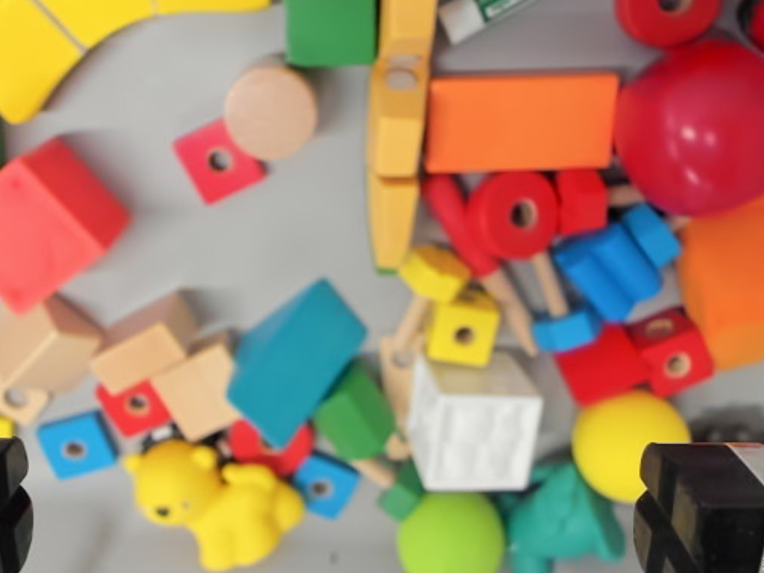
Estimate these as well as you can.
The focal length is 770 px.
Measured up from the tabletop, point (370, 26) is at 1.3 inches.
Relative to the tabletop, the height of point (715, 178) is 2.7 inches.
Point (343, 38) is 1.2 inches above the tabletop.
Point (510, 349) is 0.0 inches above the tabletop.
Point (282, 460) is 0.6 inches above the tabletop.
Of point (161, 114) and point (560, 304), point (560, 304) is higher.
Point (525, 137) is 0.8 inches above the tabletop.
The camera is 15.5 inches above the tabletop.
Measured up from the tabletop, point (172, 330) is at 1.4 inches.
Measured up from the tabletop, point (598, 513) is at 1.6 inches.
